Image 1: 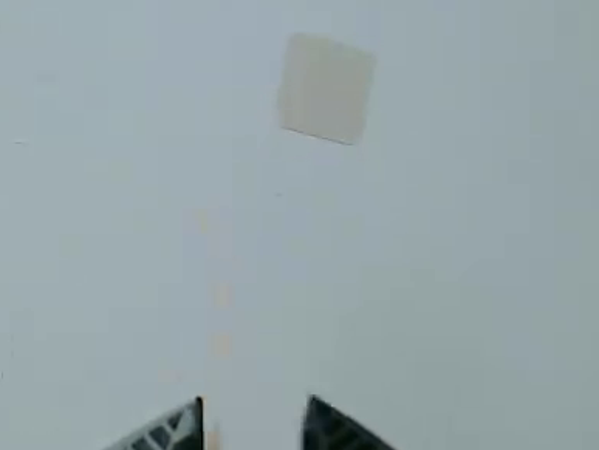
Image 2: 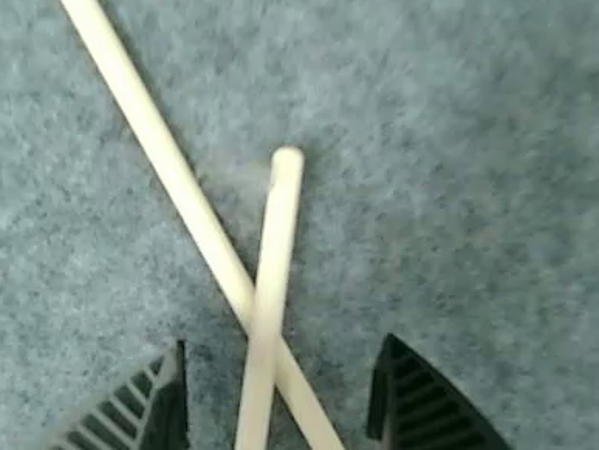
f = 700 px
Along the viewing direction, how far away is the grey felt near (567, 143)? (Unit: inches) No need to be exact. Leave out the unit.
6
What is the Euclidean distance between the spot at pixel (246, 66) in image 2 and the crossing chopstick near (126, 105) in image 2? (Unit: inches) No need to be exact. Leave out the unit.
1
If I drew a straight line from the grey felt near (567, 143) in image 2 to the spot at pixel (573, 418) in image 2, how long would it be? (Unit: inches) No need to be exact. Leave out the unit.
2
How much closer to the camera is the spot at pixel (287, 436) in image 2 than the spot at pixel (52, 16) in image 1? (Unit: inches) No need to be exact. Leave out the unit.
8
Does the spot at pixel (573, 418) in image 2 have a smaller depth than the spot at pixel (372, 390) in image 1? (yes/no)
yes
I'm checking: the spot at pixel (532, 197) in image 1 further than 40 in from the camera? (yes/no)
no
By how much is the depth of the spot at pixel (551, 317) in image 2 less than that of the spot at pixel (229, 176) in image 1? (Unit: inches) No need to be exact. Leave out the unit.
9
